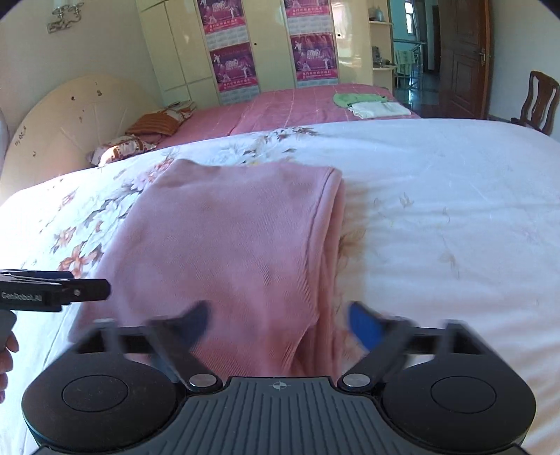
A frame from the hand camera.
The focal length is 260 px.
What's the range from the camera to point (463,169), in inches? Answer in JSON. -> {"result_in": 11.7}
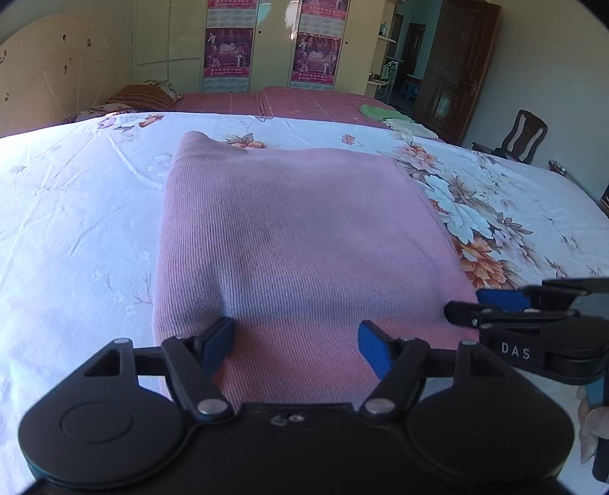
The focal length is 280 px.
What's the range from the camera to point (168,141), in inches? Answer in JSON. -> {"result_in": 13.4}
